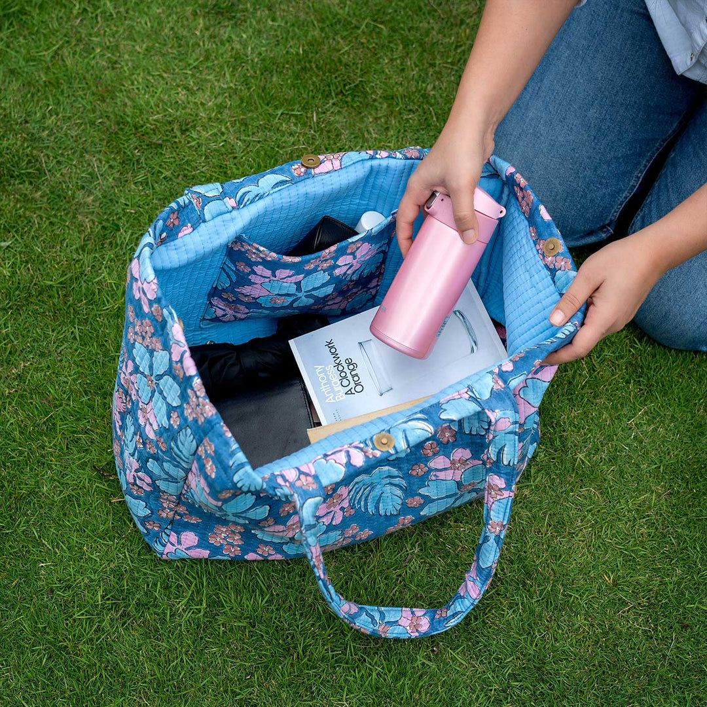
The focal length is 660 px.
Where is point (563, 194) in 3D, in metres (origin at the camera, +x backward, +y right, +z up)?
(-1.30, 0.41, 0.31)

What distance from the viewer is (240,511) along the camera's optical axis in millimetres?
837

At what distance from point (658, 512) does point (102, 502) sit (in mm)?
1031

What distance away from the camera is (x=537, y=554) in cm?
122

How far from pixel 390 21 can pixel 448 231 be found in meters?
0.83

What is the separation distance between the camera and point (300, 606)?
3.79 ft

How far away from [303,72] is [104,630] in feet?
3.89

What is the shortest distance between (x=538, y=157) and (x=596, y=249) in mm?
252

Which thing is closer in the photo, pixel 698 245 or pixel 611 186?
pixel 698 245

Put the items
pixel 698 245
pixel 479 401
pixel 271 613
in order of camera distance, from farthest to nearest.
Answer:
pixel 271 613 > pixel 698 245 > pixel 479 401

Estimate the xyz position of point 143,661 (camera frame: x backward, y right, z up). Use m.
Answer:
(-1.12, -0.35, -0.52)

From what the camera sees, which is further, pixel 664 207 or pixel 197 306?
pixel 664 207

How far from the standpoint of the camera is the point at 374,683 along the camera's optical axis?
1128mm

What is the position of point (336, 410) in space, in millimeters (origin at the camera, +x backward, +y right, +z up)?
(-1067, -27, -92)

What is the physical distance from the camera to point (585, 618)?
1.19 m

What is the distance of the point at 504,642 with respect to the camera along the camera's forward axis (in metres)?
1.17

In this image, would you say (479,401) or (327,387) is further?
(327,387)

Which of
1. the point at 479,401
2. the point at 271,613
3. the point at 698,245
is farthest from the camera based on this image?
the point at 271,613

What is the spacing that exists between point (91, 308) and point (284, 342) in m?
0.44

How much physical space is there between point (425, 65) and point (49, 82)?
82 cm

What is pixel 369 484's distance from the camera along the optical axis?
95cm

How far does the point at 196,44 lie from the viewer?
1468 millimetres

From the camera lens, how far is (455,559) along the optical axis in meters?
1.20
